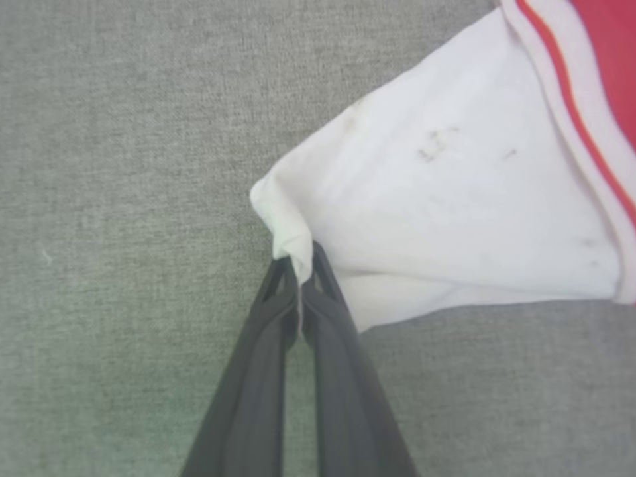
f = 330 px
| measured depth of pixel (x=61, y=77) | 110 mm |
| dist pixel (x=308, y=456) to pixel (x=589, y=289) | 103 mm |
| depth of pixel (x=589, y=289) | 102 mm |
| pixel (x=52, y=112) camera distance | 109 mm |
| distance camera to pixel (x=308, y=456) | 101 mm |
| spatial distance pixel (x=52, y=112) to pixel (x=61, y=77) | 14 mm |
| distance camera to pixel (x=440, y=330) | 104 mm |
